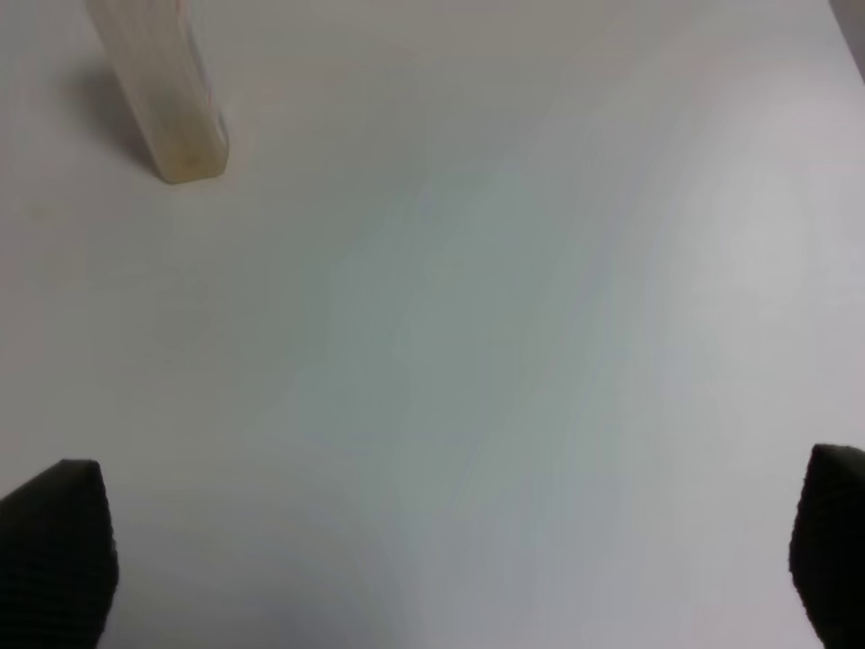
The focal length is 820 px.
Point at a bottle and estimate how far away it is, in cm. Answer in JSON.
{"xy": [145, 34], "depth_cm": 39.1}
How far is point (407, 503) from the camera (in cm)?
37.0
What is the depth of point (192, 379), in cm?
40.3
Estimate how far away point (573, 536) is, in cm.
36.4
